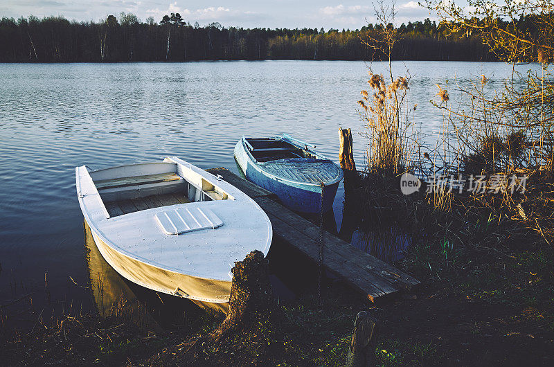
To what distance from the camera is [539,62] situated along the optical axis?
5625mm

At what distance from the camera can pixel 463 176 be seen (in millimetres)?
7605

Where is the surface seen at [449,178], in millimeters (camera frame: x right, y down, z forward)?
(3515, -106, 7879)

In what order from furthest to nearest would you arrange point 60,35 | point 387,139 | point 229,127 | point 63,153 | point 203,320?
1. point 60,35
2. point 229,127
3. point 63,153
4. point 387,139
5. point 203,320

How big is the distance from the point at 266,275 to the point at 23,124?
17.7m

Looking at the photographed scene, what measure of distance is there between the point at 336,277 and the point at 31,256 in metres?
5.33

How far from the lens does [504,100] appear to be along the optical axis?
587 cm

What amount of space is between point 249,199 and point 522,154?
5.14m

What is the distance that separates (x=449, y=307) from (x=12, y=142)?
50.7ft

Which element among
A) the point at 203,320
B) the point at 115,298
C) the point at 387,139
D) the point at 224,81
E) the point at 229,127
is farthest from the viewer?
the point at 224,81

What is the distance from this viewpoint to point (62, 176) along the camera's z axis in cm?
1111

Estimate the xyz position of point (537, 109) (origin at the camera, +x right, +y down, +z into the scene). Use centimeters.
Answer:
(391, -111, 581)

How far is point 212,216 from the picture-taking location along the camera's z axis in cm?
545

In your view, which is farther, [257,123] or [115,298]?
[257,123]

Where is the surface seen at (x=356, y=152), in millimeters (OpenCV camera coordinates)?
(2696, -1039, 13055)

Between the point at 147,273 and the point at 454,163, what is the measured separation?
25.6 ft

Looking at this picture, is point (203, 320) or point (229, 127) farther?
point (229, 127)

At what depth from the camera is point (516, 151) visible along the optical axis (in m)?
6.99

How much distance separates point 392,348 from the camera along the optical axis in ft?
11.4

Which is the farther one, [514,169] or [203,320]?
[514,169]

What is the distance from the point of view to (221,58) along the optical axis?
240 ft

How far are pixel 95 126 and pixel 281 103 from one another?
11124 mm

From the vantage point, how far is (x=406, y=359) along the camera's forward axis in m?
3.29
